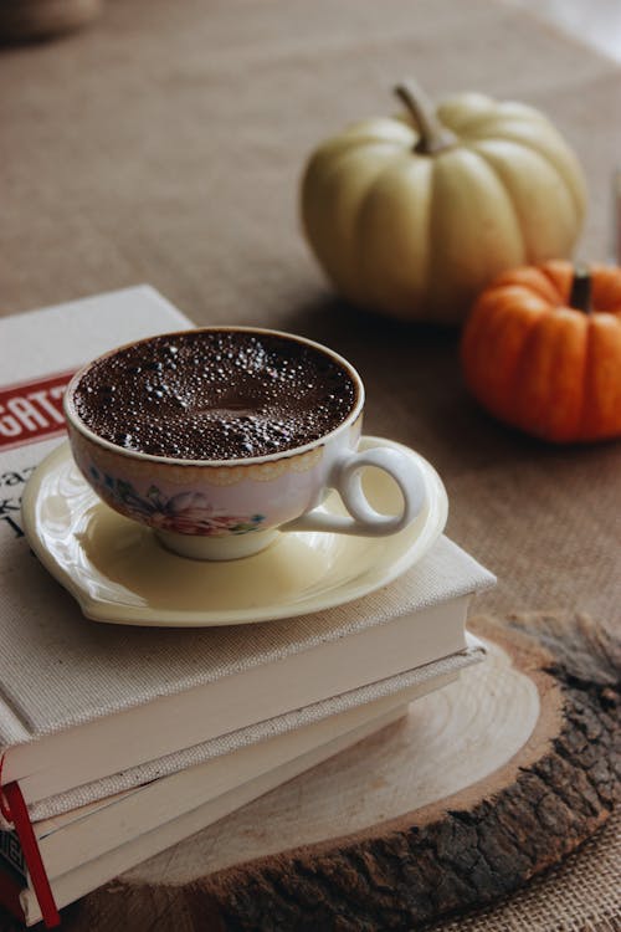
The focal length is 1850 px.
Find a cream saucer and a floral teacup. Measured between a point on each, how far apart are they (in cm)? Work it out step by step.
Cream saucer: at (201, 587), depth ~ 59.2 cm
Floral teacup: at (246, 484), depth ~ 56.4 cm
Difference in the image plane ~ 3.7 cm
Depth difference = 59.2 - 56.4 = 2.8 cm
Distance = sqrt(difference in the image plane**2 + depth difference**2) = sqrt(3.7**2 + 2.8**2) = 4.6 cm
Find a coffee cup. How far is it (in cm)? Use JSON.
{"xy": [231, 439], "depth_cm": 57.9}
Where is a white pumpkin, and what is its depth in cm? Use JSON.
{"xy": [440, 203], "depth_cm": 99.3}
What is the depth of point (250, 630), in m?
0.594
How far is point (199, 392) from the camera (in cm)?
60.3
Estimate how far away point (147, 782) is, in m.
0.582
